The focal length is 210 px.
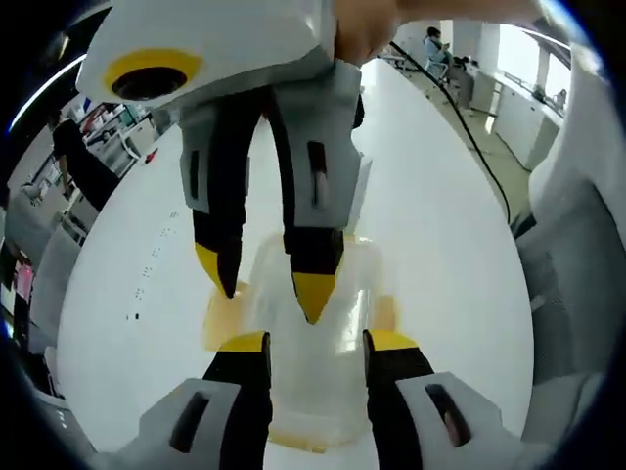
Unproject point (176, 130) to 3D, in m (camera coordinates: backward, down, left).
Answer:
(-0.701, -0.489, 0.652)

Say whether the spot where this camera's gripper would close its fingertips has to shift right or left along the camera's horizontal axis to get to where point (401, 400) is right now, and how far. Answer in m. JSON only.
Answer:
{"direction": "right", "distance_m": 0.028}

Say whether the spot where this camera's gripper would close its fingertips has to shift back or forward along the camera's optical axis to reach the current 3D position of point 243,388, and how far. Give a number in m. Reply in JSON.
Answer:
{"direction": "back", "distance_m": 0.070}

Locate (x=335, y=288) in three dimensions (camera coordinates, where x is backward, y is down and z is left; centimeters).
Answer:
(-22.6, 5.8, -1.9)

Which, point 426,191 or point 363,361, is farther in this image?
point 426,191

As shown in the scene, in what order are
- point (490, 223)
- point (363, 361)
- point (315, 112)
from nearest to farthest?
1. point (315, 112)
2. point (363, 361)
3. point (490, 223)

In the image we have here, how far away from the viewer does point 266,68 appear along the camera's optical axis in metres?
0.046

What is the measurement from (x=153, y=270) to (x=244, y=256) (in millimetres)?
189

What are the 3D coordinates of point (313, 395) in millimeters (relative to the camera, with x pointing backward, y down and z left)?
(-162, 157, 4)

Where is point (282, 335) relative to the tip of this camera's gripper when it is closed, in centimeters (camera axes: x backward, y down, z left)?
(-7.8, 5.5, 3.5)

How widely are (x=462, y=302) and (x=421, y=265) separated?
0.070 metres

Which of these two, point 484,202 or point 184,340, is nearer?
point 184,340

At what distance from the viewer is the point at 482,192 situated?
273mm

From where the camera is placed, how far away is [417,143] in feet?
1.200

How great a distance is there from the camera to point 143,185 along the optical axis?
1.513 feet

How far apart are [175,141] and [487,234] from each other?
0.961 m

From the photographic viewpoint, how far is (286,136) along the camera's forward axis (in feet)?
0.239

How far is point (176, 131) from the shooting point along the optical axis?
2.265 ft

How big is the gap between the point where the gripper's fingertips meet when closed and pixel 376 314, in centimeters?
10.6

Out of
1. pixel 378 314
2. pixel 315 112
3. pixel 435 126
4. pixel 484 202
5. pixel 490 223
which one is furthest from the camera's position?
pixel 435 126

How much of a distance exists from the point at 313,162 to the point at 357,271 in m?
0.178

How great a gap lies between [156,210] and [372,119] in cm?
55.4

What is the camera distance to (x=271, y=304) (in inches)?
8.83

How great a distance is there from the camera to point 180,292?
244 mm

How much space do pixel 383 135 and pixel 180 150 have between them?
0.615 metres

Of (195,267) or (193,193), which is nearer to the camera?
(193,193)

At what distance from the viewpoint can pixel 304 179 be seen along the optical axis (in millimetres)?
78
